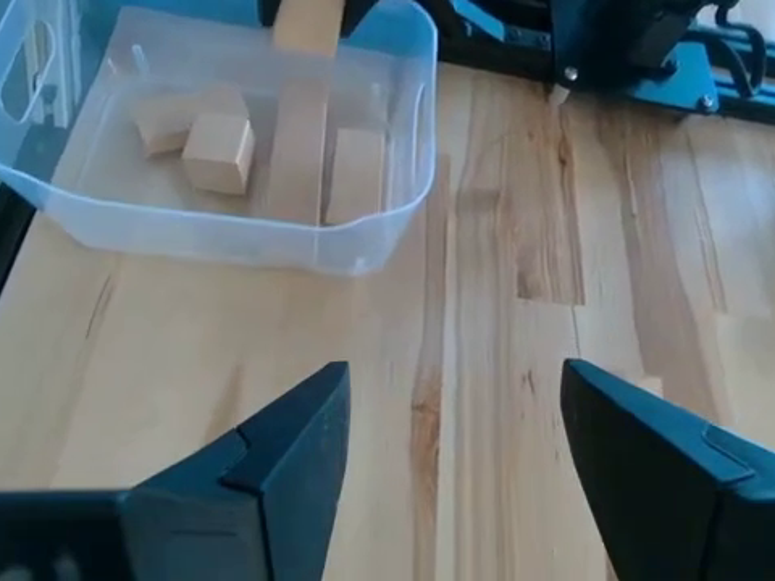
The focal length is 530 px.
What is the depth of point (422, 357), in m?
0.288
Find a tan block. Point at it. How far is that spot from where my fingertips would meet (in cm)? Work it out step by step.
Where the fingertips would meet: pixel (463, 379), depth ≈ 10.9 cm
Tan block: pixel (167, 112), depth ≈ 29.7 cm
Ahead = object depth − fingertip depth = 29.7 − 10.9 = 18.8 cm
Right of the fingertips ≈ -15.1 cm
Down from the fingertips ≈ -12.0 cm
Straight-line distance = √(ahead² + right² + down²) = √(18.8² + (-15.1)² + (-12.0)²) = 26.9 cm
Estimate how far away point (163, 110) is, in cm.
29.8
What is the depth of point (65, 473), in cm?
23.4
